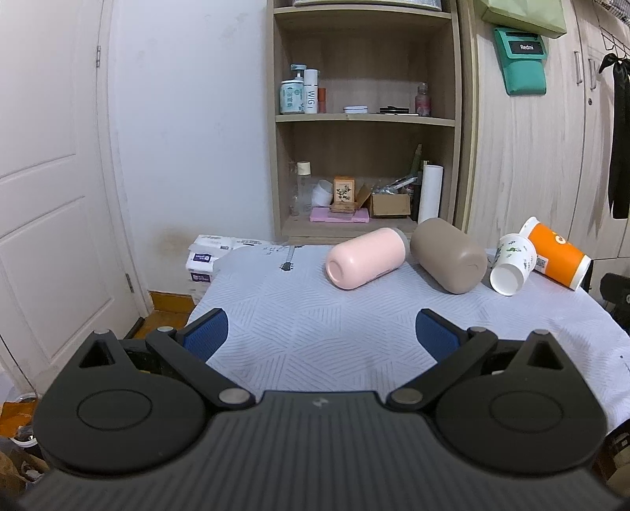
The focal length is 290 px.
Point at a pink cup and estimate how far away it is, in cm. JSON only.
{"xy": [365, 258], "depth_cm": 36.6}
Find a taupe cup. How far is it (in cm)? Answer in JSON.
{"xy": [448, 256], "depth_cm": 34.3}
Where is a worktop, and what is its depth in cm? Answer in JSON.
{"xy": [315, 337], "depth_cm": 29.1}
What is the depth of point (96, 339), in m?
0.074
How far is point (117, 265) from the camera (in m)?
1.157
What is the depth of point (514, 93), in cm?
52.5
